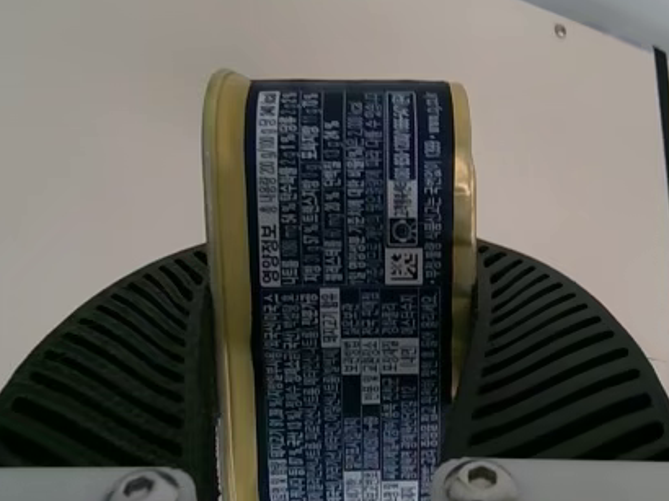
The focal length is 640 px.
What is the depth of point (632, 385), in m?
0.09
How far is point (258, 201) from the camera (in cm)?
11.2
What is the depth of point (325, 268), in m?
0.11
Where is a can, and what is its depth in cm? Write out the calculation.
Location: (340, 183)
Opposite edges: (215, 302), (471, 293)
Size in pixels = sqrt((471 - 215)^2 + (302 - 293)^2) = 256 px
True size: about 4.6 cm
Distance = focal length * true size / size in pixels = 640 * 4.6 / 256 = 11.5 cm
